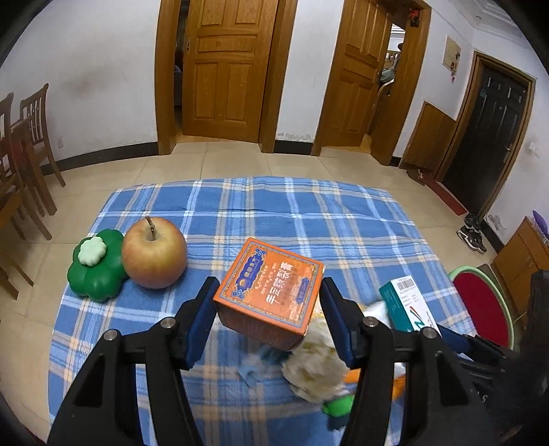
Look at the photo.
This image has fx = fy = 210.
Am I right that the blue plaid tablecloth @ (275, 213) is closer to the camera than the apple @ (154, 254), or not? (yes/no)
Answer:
No.
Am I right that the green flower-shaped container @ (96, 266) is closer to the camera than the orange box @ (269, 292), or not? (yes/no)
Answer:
No.
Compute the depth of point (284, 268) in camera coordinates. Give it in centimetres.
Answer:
11.1 cm.
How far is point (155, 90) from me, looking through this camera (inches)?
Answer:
45.7 in.
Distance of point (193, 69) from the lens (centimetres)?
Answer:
141.5 cm.
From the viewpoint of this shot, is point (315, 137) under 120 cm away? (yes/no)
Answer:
No.
